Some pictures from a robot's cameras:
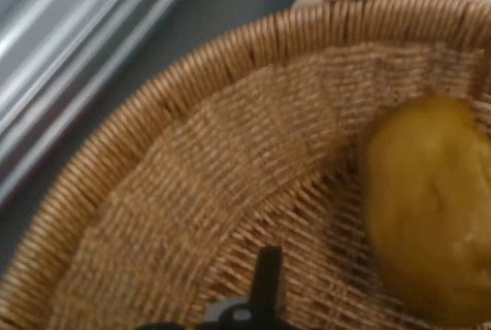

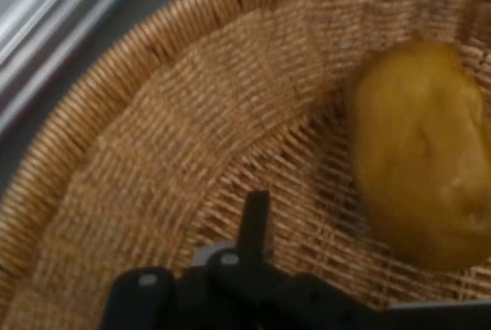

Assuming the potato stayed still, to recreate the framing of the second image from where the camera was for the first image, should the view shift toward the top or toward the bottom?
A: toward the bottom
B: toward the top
A: toward the bottom
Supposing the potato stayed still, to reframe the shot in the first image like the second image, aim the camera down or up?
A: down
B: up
A: down
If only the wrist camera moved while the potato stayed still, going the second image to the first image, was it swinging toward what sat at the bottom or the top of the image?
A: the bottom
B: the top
B: the top
